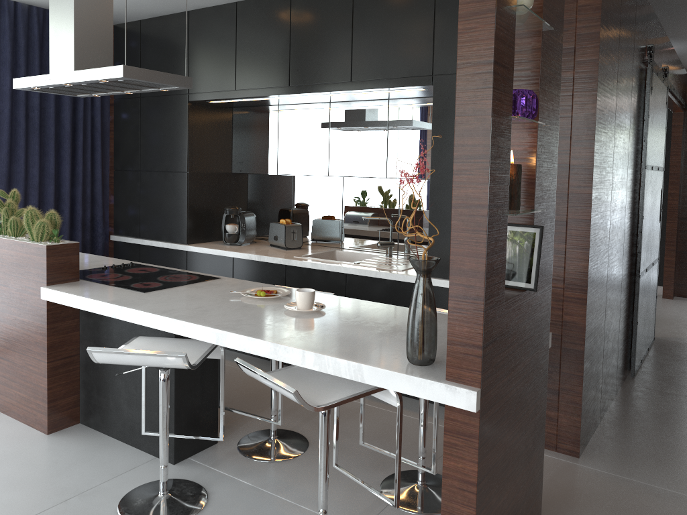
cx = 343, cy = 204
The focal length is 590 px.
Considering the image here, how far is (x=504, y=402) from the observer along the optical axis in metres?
1.88

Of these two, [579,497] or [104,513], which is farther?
[579,497]

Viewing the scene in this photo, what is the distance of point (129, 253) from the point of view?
5006 millimetres

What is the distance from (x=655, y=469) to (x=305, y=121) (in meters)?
3.10

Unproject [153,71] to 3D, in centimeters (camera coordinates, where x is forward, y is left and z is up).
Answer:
(305, 98, 69)

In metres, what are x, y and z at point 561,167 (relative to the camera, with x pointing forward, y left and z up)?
(2.88, -1.06, 0.18)

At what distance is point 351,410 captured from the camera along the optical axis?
3.39 metres

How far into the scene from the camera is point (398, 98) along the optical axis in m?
4.06

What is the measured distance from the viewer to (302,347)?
2041 millimetres

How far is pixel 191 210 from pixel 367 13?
2.06 meters

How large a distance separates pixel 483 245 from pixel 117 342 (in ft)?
6.72

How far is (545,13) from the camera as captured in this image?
2.02m

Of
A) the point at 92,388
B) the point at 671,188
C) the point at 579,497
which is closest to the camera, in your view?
the point at 579,497

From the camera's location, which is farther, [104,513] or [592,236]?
[592,236]

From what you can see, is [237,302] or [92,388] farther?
[92,388]

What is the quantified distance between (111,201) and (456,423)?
4.19 m

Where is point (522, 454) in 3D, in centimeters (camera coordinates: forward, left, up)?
(208, -63, -87)

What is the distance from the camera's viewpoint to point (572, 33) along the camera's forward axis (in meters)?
2.83

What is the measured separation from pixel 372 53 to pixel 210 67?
1397 mm

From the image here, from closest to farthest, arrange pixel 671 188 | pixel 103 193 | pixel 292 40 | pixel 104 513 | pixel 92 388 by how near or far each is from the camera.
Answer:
1. pixel 104 513
2. pixel 92 388
3. pixel 292 40
4. pixel 103 193
5. pixel 671 188

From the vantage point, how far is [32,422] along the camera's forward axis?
121 inches

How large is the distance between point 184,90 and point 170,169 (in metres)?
0.63

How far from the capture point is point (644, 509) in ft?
8.04
